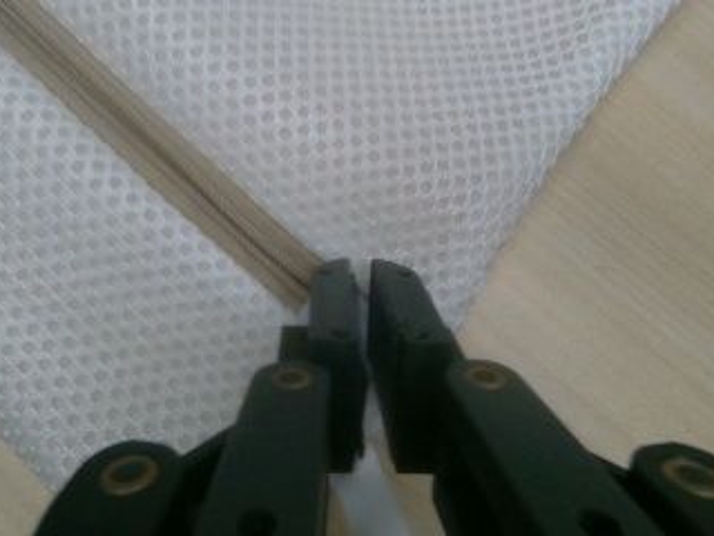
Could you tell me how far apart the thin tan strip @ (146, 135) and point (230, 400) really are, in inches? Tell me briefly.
~2.3 inches
